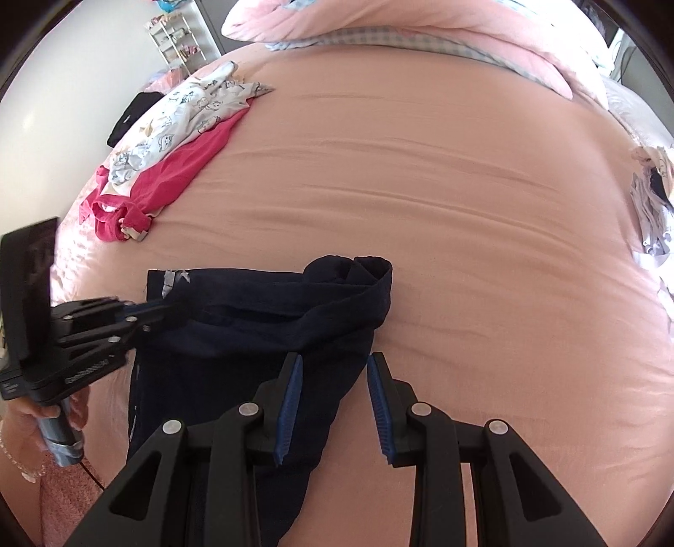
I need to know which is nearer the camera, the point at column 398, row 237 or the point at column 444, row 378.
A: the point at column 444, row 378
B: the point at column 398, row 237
A
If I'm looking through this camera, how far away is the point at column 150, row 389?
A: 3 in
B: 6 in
B
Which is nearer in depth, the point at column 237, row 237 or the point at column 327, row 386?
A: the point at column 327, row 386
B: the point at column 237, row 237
A
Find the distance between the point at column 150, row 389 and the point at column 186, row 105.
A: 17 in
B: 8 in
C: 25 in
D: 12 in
A
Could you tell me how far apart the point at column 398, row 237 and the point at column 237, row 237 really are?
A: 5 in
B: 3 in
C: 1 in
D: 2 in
A
